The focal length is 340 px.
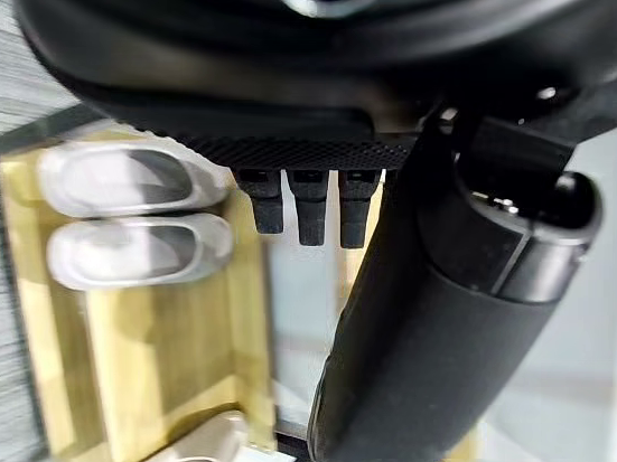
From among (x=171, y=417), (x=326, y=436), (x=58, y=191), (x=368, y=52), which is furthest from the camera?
(x=171, y=417)

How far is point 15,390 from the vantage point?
0.552 meters

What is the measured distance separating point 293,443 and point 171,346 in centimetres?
26.7

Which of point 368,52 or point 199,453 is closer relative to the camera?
point 368,52

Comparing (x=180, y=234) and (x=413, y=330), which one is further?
(x=180, y=234)

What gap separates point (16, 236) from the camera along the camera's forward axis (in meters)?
0.472

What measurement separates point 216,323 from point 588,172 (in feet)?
1.726

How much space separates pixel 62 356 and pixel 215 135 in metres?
0.593

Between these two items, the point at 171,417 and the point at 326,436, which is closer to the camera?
the point at 326,436

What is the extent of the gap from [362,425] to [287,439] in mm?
594

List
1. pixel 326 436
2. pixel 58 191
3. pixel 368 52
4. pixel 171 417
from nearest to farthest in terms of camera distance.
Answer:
pixel 368 52 < pixel 326 436 < pixel 58 191 < pixel 171 417

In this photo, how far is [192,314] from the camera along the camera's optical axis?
1.672 ft

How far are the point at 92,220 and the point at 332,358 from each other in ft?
1.273

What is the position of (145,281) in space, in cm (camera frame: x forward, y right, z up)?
(41.8, -18.8, -5.9)

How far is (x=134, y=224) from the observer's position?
406 millimetres

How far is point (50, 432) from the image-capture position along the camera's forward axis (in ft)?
1.666

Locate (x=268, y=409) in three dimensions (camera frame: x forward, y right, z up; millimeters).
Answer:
(552, -63, -289)

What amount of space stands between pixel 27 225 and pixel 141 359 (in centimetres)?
23.0

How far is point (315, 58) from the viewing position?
0.151ft

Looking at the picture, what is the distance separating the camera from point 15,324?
0.552 m

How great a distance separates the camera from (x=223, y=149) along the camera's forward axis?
8.5 centimetres

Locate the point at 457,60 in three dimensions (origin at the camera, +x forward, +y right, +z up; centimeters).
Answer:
(4.3, 1.9, 2.2)

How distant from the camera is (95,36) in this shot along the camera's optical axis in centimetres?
4.9
